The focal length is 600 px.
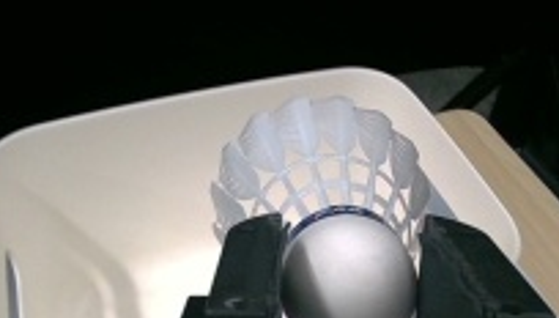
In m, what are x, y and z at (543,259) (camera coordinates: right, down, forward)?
(0.227, 0.086, 0.499)

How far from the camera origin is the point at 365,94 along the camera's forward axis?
1.316ft

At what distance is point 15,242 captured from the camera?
0.337m

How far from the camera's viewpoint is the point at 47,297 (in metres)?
0.360

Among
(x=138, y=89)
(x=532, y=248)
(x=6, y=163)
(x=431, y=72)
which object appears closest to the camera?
(x=6, y=163)

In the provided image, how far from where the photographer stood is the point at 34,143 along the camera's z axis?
343mm

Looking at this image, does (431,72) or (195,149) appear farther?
(431,72)

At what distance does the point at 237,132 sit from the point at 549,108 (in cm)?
127.4

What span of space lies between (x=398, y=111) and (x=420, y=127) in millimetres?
23

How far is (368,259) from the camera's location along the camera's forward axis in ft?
0.324

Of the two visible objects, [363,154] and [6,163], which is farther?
[6,163]

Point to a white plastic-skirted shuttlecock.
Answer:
[330, 185]

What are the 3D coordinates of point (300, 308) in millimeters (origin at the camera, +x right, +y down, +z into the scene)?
(4, 26, 103)

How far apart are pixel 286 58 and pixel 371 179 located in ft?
4.080

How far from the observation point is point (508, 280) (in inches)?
3.12

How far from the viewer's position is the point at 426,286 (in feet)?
0.316

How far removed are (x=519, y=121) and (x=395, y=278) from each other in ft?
5.150

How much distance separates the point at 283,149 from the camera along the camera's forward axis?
5.63 inches
